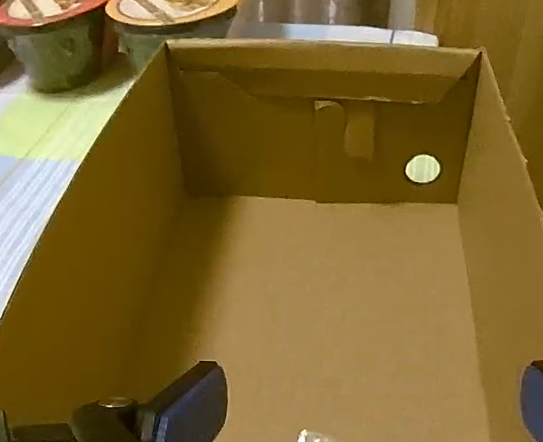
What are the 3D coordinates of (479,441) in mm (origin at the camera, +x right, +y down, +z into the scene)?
(109, 120, 303)

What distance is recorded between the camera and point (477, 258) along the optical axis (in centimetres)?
36.3

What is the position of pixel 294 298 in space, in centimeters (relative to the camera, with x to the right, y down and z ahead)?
(1.4, 4.9, 39.0)

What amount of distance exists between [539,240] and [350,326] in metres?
0.155

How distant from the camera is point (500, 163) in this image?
31.1cm

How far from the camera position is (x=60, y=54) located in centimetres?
56.6

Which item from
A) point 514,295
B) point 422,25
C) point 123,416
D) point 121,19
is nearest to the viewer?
point 123,416

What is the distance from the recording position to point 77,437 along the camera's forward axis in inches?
3.45

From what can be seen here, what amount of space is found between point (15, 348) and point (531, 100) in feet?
2.231

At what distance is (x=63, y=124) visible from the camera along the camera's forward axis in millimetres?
558

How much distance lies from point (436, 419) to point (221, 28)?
1.252 ft

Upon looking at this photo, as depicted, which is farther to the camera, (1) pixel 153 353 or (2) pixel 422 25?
(2) pixel 422 25

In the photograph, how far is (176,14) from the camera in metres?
0.525

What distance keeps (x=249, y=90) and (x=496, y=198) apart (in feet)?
0.576

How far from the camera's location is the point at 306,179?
1.460 ft

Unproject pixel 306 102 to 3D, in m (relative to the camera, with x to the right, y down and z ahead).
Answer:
(0.022, -0.078, 0.402)

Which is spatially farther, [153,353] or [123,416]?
[153,353]

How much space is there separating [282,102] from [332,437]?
0.215 meters

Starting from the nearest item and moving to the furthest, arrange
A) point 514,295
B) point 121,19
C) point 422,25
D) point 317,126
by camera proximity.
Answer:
1. point 514,295
2. point 317,126
3. point 121,19
4. point 422,25

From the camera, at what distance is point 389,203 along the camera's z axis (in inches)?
17.70

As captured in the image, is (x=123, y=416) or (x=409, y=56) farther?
(x=409, y=56)

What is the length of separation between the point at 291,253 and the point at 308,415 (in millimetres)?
125

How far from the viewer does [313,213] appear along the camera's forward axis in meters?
0.446
